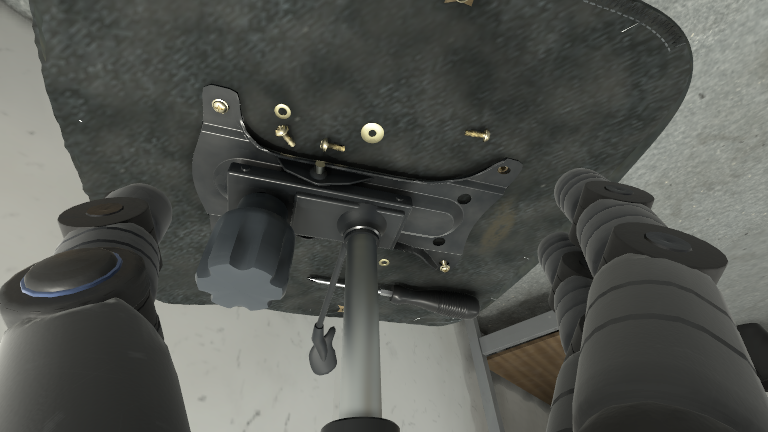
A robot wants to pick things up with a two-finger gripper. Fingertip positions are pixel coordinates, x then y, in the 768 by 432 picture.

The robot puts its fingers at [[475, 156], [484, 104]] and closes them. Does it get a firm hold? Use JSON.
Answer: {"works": true}

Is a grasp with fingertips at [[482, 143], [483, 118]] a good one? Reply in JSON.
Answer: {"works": true}

